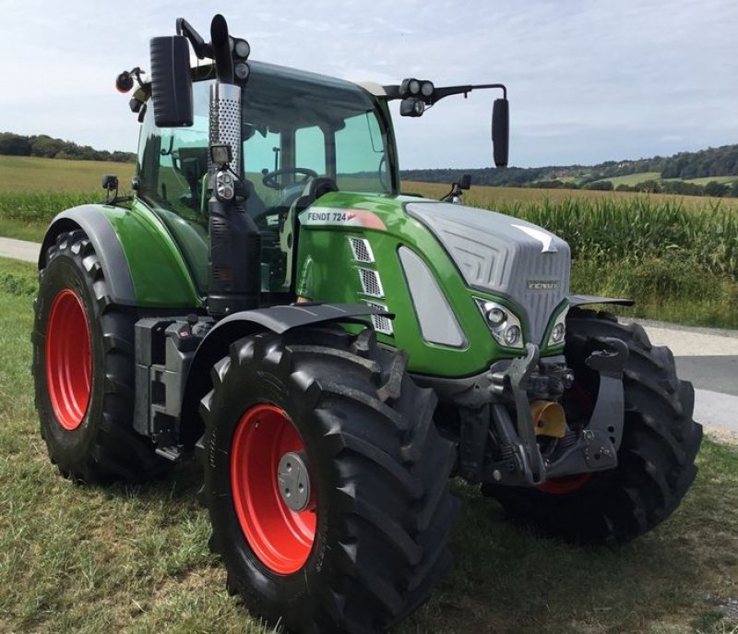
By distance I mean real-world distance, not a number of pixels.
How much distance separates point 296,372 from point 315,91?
1.96m

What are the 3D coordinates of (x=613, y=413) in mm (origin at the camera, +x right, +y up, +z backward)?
(1041, -412, -3301)

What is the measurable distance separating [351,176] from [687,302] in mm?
8835

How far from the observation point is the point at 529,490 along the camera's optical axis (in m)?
3.95

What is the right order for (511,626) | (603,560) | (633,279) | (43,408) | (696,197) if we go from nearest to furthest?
(511,626), (603,560), (43,408), (633,279), (696,197)

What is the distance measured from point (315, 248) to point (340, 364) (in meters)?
0.92

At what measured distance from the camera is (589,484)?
3717 mm

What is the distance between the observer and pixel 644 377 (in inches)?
138

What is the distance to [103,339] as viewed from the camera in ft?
12.7

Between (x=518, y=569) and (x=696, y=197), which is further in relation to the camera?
(x=696, y=197)

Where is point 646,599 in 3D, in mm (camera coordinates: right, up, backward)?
(1180, -1202, -3307)

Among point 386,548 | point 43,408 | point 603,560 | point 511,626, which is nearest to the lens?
point 386,548

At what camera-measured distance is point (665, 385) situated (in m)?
3.54

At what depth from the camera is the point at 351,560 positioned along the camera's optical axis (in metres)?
2.45

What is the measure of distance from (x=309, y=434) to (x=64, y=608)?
1.28 m

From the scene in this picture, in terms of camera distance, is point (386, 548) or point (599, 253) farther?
point (599, 253)

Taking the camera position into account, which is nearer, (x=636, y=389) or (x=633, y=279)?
(x=636, y=389)

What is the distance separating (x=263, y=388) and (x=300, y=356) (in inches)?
8.1

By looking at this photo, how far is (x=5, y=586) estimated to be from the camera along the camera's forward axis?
311 centimetres

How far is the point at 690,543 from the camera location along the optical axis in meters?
3.95

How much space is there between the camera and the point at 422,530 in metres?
2.49

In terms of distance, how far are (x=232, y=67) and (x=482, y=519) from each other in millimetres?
2543

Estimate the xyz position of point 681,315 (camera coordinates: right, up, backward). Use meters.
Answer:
(4.57, 0.03, -11.36)
